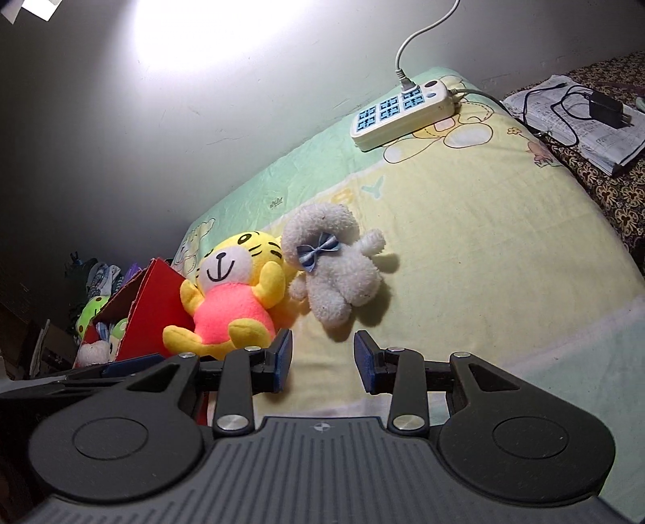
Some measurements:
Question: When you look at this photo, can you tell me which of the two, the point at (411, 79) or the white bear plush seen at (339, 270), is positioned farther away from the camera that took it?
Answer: The point at (411, 79)

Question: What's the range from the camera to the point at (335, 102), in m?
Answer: 0.58 m

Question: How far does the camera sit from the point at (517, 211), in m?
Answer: 0.22 m

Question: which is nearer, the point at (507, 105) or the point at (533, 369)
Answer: The point at (533, 369)

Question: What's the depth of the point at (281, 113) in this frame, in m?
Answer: 0.59 m

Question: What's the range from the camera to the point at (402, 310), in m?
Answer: 0.24 m

